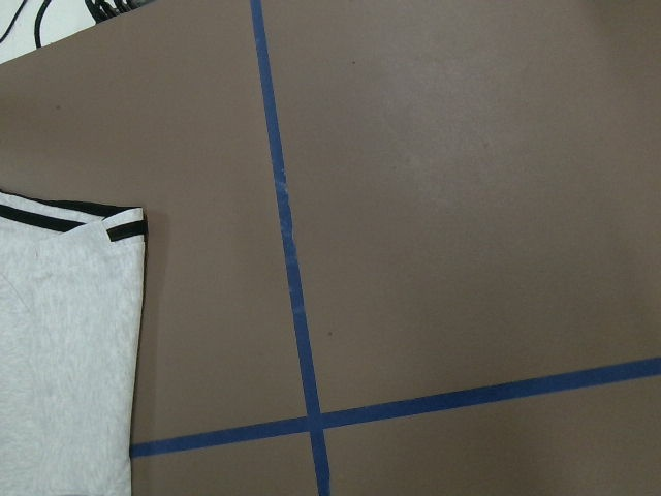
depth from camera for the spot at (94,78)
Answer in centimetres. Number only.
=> 45.9
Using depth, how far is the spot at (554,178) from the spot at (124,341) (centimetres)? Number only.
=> 33.6
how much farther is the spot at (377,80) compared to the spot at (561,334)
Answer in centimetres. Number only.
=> 7.5
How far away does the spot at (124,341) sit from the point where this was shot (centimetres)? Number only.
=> 37.0
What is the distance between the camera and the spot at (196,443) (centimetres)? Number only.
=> 34.7
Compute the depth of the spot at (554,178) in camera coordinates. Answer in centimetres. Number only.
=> 32.1
